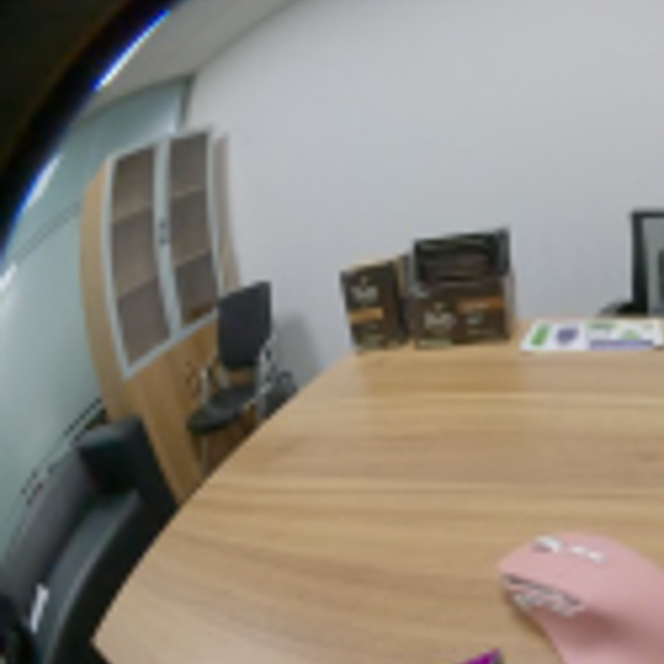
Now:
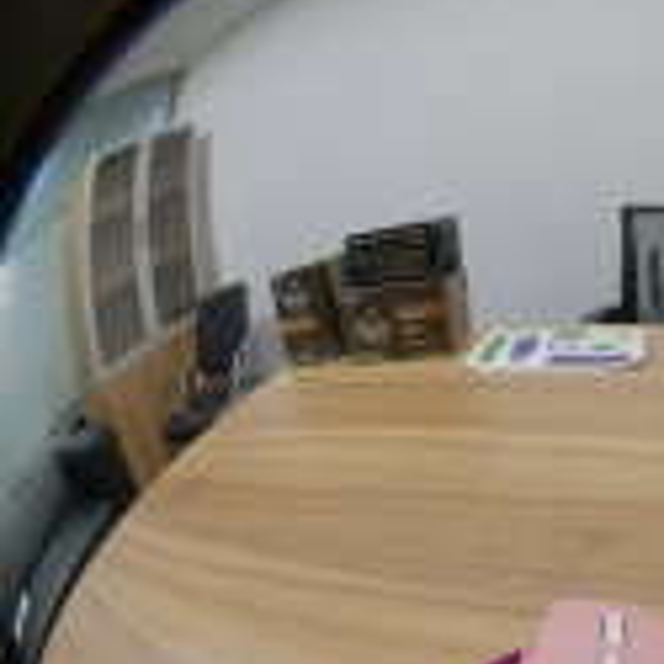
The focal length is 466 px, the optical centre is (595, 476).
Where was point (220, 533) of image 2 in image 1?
[235, 474]
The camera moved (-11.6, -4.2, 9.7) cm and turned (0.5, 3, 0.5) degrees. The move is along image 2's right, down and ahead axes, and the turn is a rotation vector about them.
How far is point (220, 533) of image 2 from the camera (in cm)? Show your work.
In image 1: (235, 474)
Lens distortion: too large to triangulate
Depth: about 28.1 cm
